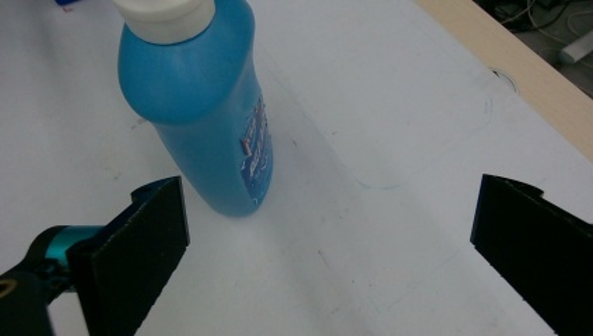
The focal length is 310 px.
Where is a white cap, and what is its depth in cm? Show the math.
Pixel: (165, 21)
Edge pixels: (126, 22), (209, 22)
Size in the image = 209 − 126 = 83 px
Real size ≈ 2.7 cm
Distance from the camera = focal length × real size / size in the image = 310 × 2.7 / 83 = 10.1 cm
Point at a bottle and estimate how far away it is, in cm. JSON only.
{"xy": [188, 80], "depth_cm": 11.2}
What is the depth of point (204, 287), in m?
0.237
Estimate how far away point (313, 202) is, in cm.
26.7
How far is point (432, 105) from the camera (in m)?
0.310
